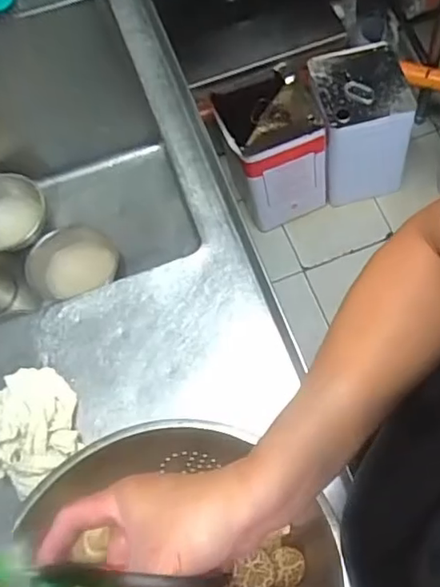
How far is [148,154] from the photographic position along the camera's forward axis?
4.278 ft

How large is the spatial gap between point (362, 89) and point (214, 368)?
1027mm

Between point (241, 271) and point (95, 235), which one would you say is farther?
point (95, 235)

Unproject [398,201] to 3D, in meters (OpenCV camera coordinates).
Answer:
(0.586, -0.294, 1.779)

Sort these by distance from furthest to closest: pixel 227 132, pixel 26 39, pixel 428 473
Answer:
1. pixel 227 132
2. pixel 26 39
3. pixel 428 473

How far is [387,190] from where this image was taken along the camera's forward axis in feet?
5.64

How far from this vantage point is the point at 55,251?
121.2 cm

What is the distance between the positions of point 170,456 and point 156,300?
24.2cm

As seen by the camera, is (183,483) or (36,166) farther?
(36,166)

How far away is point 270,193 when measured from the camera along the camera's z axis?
1.56m

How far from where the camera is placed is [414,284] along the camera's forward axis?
15.28 inches

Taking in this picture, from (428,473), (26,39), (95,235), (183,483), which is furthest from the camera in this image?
(95,235)

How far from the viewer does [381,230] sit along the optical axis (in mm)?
1667

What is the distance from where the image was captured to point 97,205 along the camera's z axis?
4.357 feet

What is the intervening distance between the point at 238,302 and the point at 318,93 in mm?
918

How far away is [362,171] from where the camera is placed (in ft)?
5.28

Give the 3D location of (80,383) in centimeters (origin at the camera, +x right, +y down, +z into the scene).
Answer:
(-16.7, 12.0, 75.1)

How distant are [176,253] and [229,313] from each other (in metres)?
0.48

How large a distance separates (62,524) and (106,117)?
101.4 centimetres

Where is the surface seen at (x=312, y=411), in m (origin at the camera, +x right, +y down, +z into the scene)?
(0.063, 0.080, 0.363)

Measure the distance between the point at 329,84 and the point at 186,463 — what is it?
117.0 centimetres

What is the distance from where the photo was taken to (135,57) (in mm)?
997

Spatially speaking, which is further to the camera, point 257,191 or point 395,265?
point 257,191
